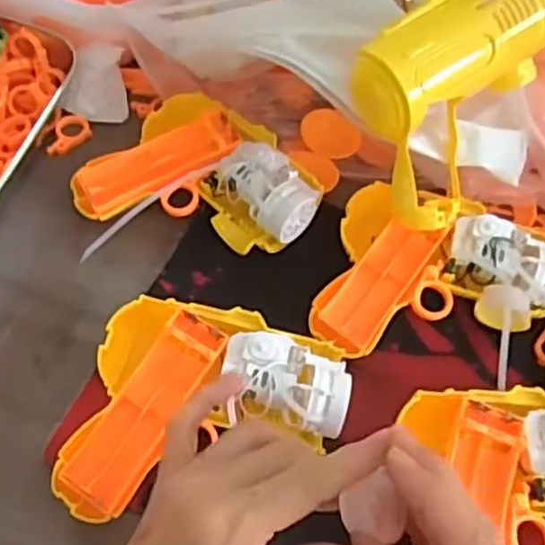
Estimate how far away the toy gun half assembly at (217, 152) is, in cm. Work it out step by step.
Edges: (72, 195), (322, 184)
Actual size ≈ 16.5 cm
Apparent size = sqrt((322 - 72)^2 + (195 - 184)^2) = 250 px
Focal length ≈ 690 px
Distance = focal length * actual size / apparent size = 690 * 16.5 / 250 = 45.5 cm
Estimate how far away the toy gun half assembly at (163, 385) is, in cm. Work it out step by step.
Edges: (251, 311), (73, 517)
Actual size ≈ 14.4 cm
Apparent size = sqrt((251 - 73)^2 + (517 - 311)^2) = 272 px
Distance = focal length * actual size / apparent size = 690 * 14.4 / 272 = 36.5 cm
